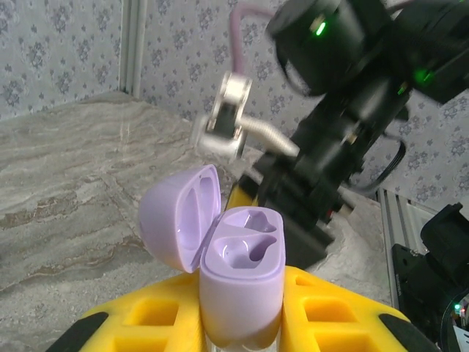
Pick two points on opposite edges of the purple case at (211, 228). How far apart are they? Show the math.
Physical size ≈ 4.5 cm
Edges: (174, 175), (279, 325)
Apparent size = sqrt((279 - 174)^2 + (325 - 175)^2) = 183 px
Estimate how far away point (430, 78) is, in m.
0.198
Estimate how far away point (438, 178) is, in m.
0.651
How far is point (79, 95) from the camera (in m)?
0.686
